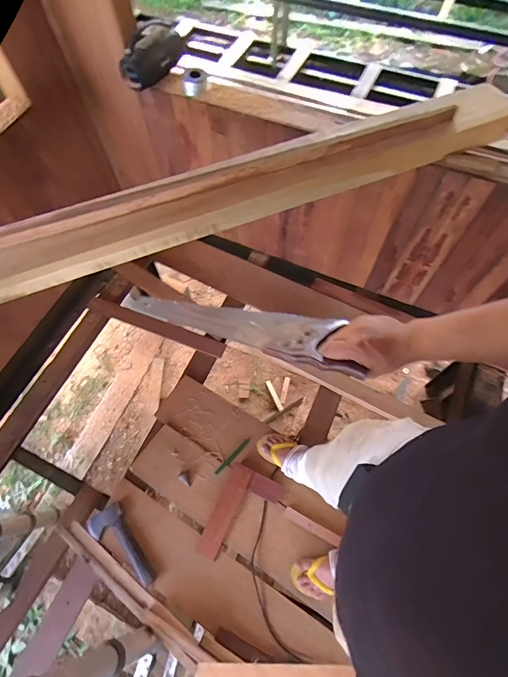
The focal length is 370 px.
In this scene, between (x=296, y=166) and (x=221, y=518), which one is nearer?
(x=296, y=166)

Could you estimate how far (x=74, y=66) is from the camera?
4.059 ft

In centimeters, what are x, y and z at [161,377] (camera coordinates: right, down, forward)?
(-57.3, 24.1, 230.9)

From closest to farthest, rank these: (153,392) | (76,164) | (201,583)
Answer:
(201,583)
(76,164)
(153,392)

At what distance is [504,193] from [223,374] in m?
1.629

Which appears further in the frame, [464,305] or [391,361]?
[464,305]

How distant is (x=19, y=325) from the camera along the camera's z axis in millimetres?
1367

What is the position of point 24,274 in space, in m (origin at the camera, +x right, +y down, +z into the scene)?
(-0.505, -0.142, 0.818)

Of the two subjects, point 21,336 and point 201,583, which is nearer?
point 201,583

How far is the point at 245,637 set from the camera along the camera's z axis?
1.074 m

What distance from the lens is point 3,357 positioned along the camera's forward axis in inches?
54.22

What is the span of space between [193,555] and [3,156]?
136.9 centimetres

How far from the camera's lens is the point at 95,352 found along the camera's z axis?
2490mm

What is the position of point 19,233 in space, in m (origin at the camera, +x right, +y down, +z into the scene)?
(-0.503, -0.226, 0.794)

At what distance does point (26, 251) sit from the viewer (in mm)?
808

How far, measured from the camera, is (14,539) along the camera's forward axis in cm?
150.3

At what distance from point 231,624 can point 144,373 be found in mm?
1518

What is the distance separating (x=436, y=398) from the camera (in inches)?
75.26

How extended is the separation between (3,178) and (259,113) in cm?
82.7

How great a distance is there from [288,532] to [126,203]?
1.047 m

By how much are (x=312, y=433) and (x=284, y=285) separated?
0.814 m

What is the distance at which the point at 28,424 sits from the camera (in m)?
1.498

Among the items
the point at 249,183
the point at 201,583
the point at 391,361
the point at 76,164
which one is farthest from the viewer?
the point at 76,164
